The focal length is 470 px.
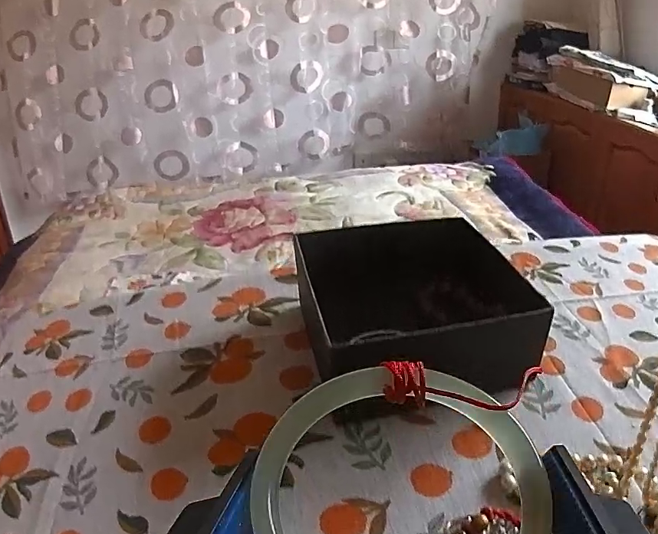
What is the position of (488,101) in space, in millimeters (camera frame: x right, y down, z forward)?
(762, -852, 2170)

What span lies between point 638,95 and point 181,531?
6.589ft

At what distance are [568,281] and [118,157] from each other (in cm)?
204.1

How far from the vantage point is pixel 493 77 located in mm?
2128

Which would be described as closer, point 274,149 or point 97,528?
point 97,528

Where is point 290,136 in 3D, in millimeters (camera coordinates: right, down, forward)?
(-189, -598, 2110)

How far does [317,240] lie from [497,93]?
219.6 cm

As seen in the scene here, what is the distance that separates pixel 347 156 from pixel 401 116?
1.048 ft

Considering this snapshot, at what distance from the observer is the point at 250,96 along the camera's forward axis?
1982mm

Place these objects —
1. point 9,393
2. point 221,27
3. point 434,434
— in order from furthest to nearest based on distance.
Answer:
point 221,27 → point 9,393 → point 434,434

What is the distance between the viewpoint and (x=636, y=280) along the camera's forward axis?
1.197 ft

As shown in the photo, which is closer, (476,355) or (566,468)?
(566,468)

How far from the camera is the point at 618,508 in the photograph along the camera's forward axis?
72 millimetres

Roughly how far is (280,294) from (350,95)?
189.1 centimetres

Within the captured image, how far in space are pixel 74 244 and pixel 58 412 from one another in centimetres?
92.7

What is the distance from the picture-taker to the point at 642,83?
4.795ft

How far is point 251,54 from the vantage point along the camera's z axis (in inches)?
74.55

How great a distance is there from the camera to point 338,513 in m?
0.20

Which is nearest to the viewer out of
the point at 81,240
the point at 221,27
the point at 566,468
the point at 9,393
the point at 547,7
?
the point at 566,468

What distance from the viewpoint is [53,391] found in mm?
281

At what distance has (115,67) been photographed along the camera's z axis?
1773 mm

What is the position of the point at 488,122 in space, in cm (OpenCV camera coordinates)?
(77.2, -75.0, 221.7)
